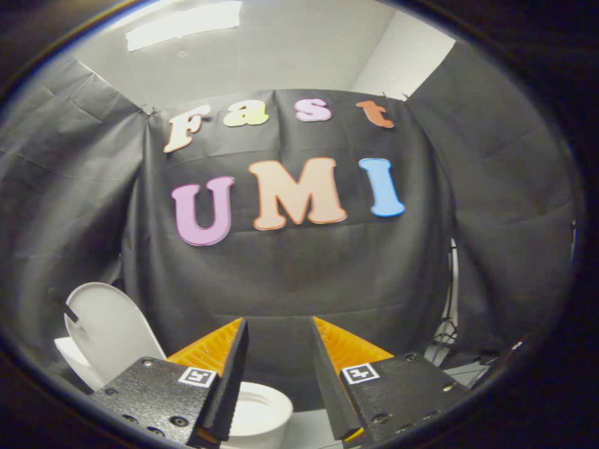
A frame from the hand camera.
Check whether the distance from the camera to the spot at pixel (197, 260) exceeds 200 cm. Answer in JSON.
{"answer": false}

